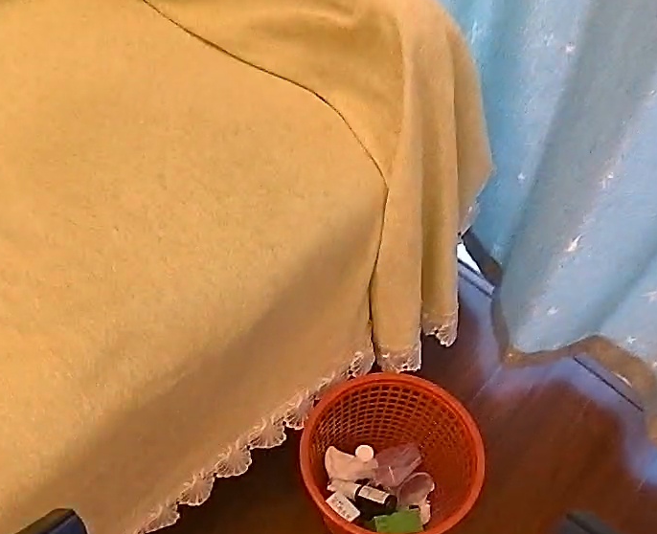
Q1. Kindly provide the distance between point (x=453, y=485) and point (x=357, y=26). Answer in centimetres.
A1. That's roughly 54.6 centimetres.

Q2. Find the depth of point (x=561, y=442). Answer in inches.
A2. It's about 39.6 inches away.

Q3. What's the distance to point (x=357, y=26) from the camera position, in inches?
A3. Depth: 27.8 inches.

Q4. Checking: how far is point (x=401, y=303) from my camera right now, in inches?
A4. About 32.2 inches from the camera.

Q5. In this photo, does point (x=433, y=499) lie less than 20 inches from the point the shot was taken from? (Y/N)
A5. N

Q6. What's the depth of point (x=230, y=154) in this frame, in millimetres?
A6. Point (x=230, y=154) sits about 715 millimetres away.

